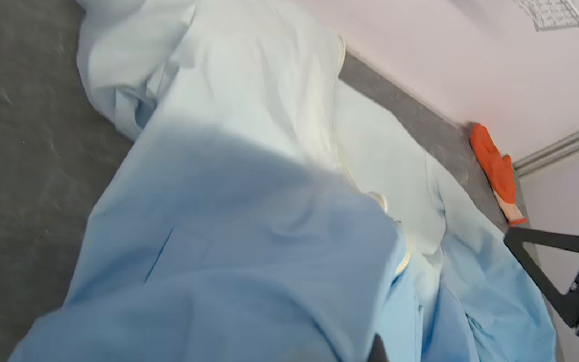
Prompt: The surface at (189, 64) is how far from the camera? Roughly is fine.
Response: Depth: 29 cm.

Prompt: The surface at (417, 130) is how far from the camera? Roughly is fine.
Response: Depth: 65 cm.

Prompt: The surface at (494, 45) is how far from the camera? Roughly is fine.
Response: Depth: 61 cm.

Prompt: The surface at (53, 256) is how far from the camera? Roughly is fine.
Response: Depth: 31 cm.

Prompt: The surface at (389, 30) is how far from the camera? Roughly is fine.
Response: Depth: 62 cm.

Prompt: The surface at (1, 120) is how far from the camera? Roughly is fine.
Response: Depth: 33 cm.

